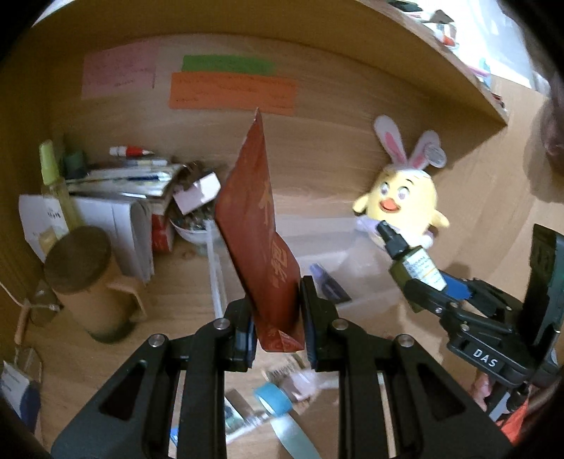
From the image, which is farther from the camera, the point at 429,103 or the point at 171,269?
the point at 429,103

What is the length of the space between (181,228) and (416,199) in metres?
0.406

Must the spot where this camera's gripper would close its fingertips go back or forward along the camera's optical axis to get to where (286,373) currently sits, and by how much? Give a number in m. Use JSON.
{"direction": "forward", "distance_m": 0.067}

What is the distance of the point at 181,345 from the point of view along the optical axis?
0.070 meters

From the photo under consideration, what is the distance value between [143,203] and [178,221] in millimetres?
75

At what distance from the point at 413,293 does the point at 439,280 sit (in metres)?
0.030

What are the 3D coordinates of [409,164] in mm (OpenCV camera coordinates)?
(264, -131, 378)

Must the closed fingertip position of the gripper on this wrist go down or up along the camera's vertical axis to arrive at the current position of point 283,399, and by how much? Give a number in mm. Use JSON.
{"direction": "down", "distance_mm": 120}

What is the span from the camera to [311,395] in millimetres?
169

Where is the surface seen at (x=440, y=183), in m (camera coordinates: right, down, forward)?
(0.347, -0.097, 0.374)

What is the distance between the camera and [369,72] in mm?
311

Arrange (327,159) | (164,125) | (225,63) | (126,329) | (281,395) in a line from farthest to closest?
(327,159) > (164,125) > (225,63) > (126,329) > (281,395)

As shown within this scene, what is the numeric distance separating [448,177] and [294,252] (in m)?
0.364

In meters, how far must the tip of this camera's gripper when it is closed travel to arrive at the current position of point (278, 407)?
0.128

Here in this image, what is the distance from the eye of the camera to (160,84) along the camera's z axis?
0.244m

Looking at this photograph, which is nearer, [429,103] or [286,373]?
[286,373]

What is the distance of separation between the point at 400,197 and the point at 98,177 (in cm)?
49.2

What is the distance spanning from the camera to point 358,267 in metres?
0.374

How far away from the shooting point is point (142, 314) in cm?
18.9

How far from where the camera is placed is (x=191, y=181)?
283mm

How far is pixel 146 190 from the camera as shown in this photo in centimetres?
21.7

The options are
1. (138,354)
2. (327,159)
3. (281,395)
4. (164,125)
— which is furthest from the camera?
(327,159)

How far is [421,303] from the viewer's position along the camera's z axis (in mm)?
144

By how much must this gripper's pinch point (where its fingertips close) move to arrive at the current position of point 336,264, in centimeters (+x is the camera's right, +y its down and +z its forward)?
(9.8, 2.9, 24.1)

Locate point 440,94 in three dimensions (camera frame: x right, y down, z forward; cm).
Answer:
(34.0, -28.8, 30.2)

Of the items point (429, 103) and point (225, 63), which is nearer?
point (225, 63)

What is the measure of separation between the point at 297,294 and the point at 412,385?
0.075 m
